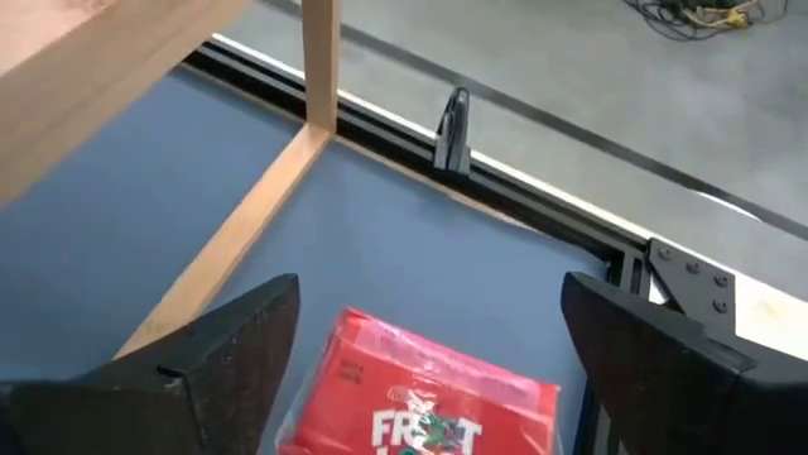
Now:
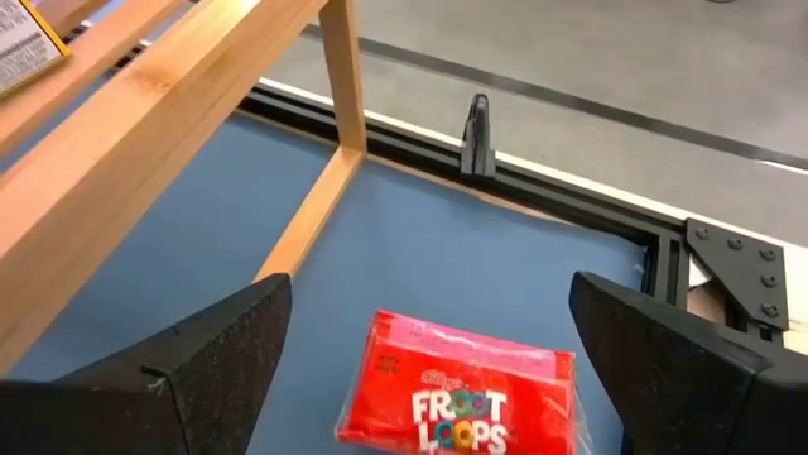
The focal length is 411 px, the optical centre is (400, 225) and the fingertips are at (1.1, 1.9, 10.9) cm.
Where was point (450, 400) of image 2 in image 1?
[417, 424]
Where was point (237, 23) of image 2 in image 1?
out of view
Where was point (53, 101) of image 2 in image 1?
out of view
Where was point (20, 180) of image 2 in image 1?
out of view
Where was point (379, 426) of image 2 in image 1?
[329, 445]
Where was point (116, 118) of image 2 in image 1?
[27, 31]
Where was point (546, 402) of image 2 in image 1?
[525, 439]
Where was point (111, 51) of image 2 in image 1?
out of view
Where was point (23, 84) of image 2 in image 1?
out of view
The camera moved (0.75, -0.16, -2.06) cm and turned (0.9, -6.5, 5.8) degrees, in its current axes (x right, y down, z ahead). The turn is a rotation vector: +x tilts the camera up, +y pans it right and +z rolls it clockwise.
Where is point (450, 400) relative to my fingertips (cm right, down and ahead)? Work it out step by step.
In image 1: (417, 424)
Lens distortion: small
Corrected for the turn = (417, 424) rotated by (-0.9, 6.5, -5.8) degrees = (485, 430)
Shift in x = 485 − 450 = 35 px
Pixels from centre = 485 − 400 = 85 px
Depth = (focal length × move right − pixels from centre × move ahead) ÷ shift = (411 × 0.75 − 85 × (-2.06)) ÷ 35 = (308.25 − (-175.1)) ÷ 35 = 483.35 ÷ 35 = 13.8 cm
Right of the camera = (x − centre x) × depth ÷ focal length = (450 − 400) × 13.8 ÷ 411 = 1.7 cm
Down from the camera = (y − centre y) × depth ÷ focal length = (400 − 225) × 13.8 ÷ 411 = 5.9 cm
Offset = (right, down, depth) − fingertips = (1.7, 5.9, 13.8) − (1.1, 1.9, 10.9) = (0.6, 4.0, 2.9) cm
Is that point where the fingertips would close? no
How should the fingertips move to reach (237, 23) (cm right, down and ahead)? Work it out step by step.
In image 1: out of view, so can't triangulate
Depth by eye ≈ 14.6 cm
Right of the camera = (x − centre x) × depth ÷ focal length = (237 − 400) × 14.6 ÷ 411 = -5.8 cm
Down from the camera = (y − centre y) × depth ÷ focal length = (23 − 225) × 14.6 ÷ 411 = -7.2 cm
Offset = (right, down, depth) − fingertips = (-5.8, -7.2, 14.6) − (1.1, 1.9, 10.9) = (-6.9, -9.1, 3.7) cm
Is that point where the fingertips would close? no
